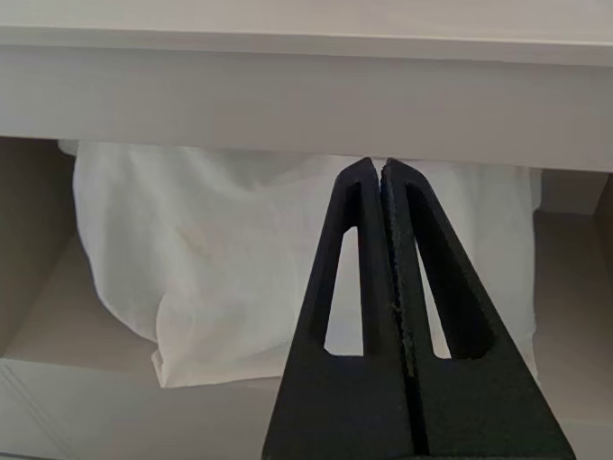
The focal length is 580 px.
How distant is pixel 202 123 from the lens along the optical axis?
439 millimetres

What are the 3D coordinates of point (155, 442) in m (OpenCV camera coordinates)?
(-0.244, 0.340, 0.957)

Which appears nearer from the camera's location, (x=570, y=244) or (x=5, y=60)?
(x=5, y=60)

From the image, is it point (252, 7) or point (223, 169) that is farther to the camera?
point (223, 169)

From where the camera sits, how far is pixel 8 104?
17.76 inches

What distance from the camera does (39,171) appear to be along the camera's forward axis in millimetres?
857

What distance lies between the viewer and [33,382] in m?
0.856

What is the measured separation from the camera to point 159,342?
2.534 feet

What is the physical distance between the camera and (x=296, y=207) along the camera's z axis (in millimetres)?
637

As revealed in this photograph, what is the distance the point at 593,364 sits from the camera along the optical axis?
2.471 ft

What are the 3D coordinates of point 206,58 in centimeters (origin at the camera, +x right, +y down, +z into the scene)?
(-6.8, -11.5, 39.1)

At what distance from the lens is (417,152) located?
16.87 inches

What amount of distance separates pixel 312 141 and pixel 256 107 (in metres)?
0.049

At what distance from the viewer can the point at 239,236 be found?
0.672 metres

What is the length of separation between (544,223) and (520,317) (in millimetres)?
227

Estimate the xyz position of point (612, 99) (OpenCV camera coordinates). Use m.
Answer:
(0.198, -0.085, 0.369)

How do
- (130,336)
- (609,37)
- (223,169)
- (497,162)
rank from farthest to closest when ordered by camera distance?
(130,336), (223,169), (497,162), (609,37)

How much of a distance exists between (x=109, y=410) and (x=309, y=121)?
2.140 ft

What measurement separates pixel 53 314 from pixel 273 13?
63.7cm

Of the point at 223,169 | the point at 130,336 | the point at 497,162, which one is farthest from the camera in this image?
the point at 130,336

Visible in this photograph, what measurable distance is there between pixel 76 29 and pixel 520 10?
0.955 ft

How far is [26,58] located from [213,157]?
0.225 meters

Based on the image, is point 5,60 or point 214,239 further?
point 214,239
